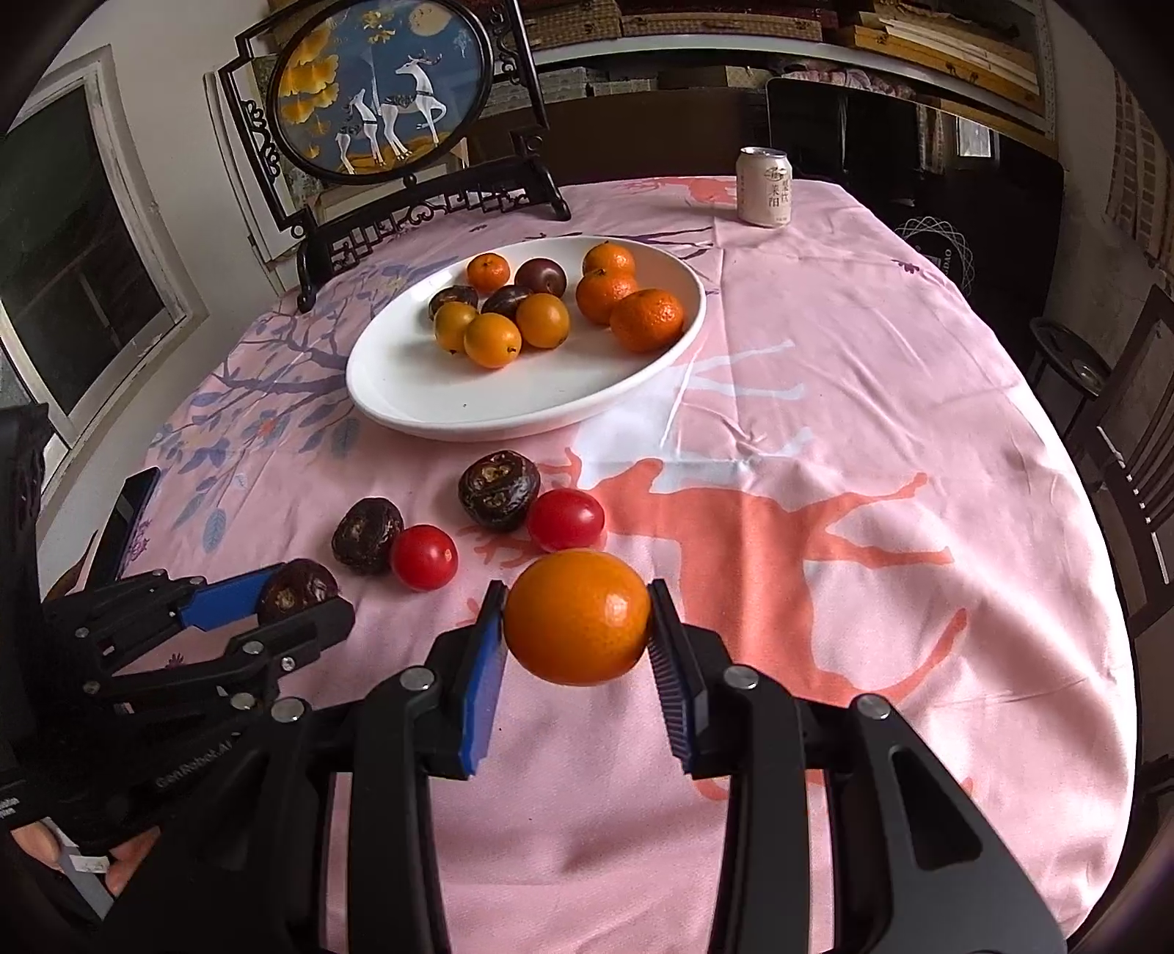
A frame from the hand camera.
Which of the dark fruit seen at x=360, y=544 or the orange seen at x=577, y=607 could be slid right, as the camera sees it, without getting any closer to the other? the orange
After mirroring the image horizontally, which of the two has the larger x coordinate, the orange seen at x=577, y=607 or the dark fruit seen at x=360, y=544? the dark fruit
If the arm drove the camera straight at either of the dark fruit seen at x=360, y=544 or the orange seen at x=577, y=607 at the same speed, which would leave less time to stop before impact? the orange
